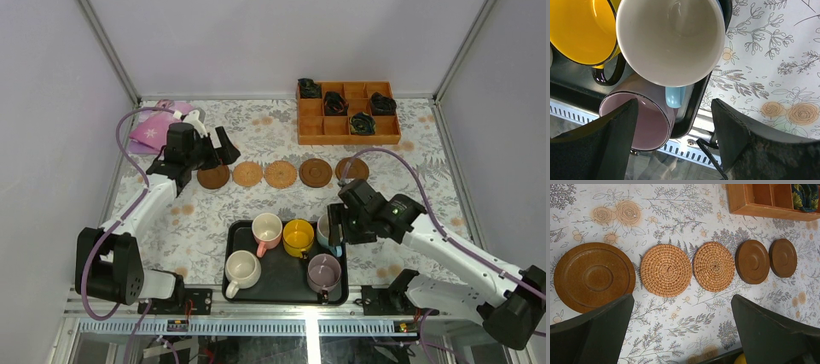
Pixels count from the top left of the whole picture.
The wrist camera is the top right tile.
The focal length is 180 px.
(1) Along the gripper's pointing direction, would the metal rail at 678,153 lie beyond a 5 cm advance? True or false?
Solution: False.
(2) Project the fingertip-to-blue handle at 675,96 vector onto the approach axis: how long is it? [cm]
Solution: About 1.1 cm.
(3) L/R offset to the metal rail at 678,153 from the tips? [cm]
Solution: 0.7 cm to the right.
